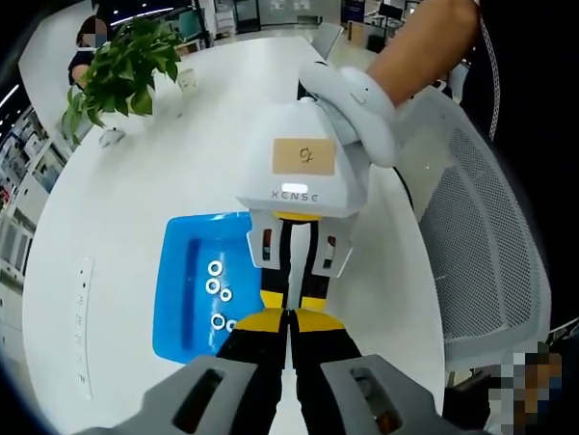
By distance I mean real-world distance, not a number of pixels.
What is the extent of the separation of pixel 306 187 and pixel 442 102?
1.149ft

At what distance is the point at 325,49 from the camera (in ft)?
2.378

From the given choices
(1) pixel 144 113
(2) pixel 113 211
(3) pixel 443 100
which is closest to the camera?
(3) pixel 443 100

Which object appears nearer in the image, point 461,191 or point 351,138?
point 351,138

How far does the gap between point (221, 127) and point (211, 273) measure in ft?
1.059

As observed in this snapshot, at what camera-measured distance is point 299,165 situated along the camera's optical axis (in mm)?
79

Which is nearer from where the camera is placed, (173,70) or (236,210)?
(236,210)

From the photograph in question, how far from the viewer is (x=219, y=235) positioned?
0.255 m

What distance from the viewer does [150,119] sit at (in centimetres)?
48.0

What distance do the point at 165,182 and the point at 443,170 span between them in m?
0.502

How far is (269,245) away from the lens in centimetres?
16.3

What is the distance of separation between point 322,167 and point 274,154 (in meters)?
0.020

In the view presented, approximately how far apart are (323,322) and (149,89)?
21.89 inches

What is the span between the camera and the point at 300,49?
802mm

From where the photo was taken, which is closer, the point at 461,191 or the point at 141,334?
the point at 141,334

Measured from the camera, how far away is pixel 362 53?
9.893 ft

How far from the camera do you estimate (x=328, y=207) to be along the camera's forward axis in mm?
81

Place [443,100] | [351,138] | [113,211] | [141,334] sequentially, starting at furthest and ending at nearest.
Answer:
[113,211], [443,100], [141,334], [351,138]

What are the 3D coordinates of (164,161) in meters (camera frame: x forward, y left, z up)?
(0.361, 0.264, 0.118)

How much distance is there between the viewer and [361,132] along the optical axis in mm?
74

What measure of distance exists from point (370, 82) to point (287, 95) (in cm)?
48.9

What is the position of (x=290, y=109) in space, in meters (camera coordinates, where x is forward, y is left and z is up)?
(0.081, 0.000, 0.048)

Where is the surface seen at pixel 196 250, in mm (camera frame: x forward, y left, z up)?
(256, 128, -45)
